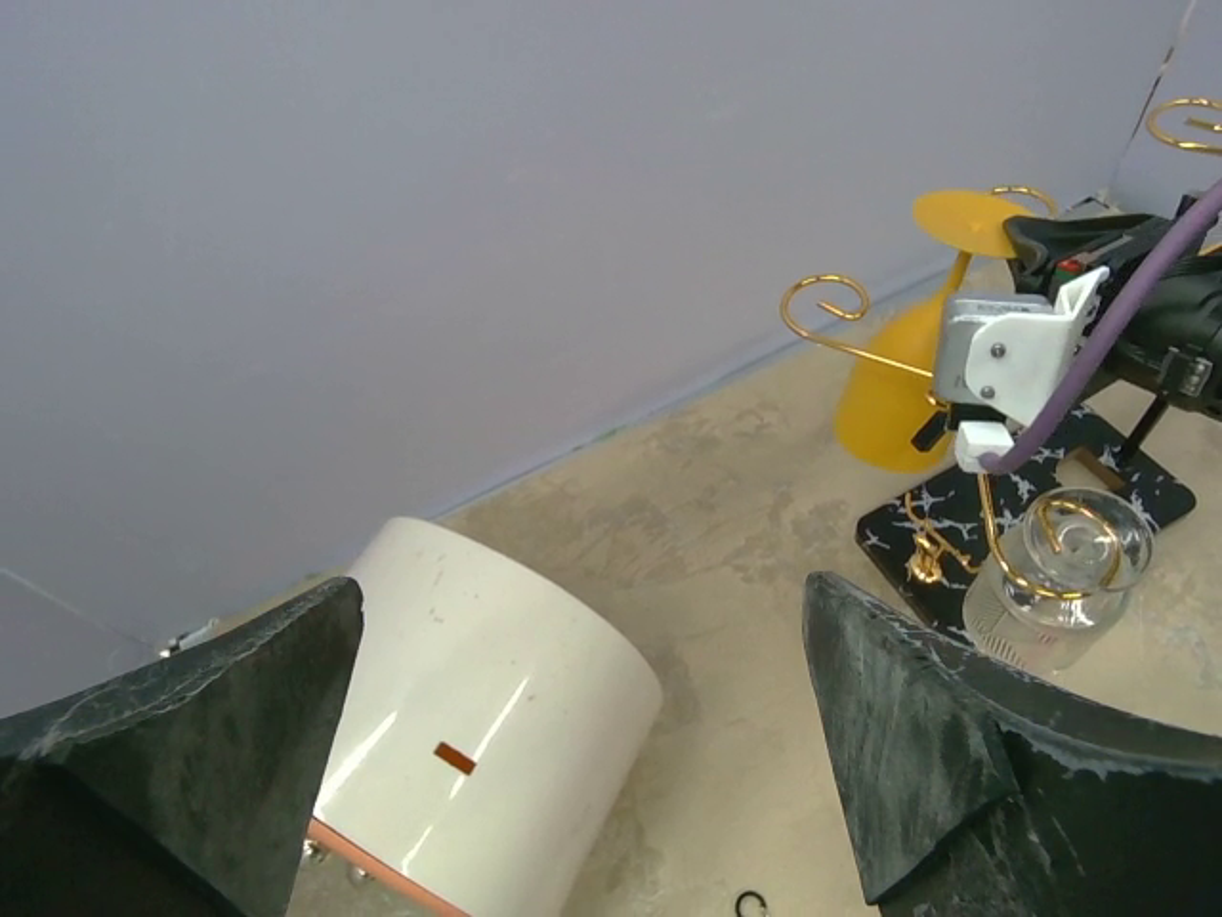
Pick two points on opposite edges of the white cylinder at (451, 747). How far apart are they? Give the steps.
True size ≈ 16.7 cm
Opposite edges: (387, 876), (537, 575)
Size in the image = √((537 - 387)² + (876 - 575)²) = 336 px
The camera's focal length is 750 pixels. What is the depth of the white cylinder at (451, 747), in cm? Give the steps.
Depth = focal length · true size / size in the image = 750 · 16.7 / 336 = 37.3 cm
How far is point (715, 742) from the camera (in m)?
0.598
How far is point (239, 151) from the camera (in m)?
0.461
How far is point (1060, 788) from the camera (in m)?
0.064
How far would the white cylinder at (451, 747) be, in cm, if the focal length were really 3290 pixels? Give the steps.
Depth = focal length · true size / size in the image = 3290 · 16.7 / 336 = 163.5 cm
